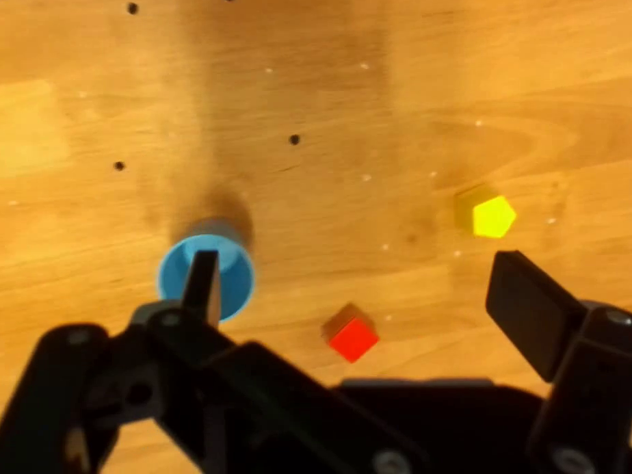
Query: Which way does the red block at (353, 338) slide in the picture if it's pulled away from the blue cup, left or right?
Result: right
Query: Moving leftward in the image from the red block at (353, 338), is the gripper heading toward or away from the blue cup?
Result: toward
